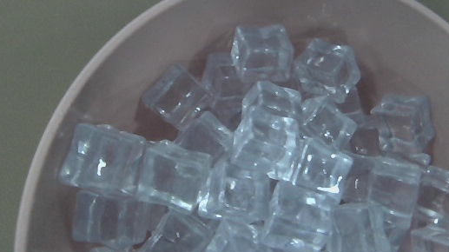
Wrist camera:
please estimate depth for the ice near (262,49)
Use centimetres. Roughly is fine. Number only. 19
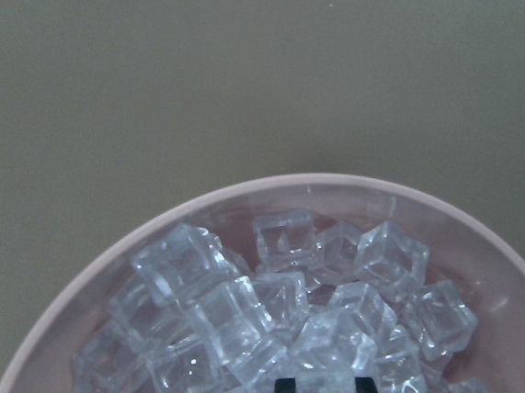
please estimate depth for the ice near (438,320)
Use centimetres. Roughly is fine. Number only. 18
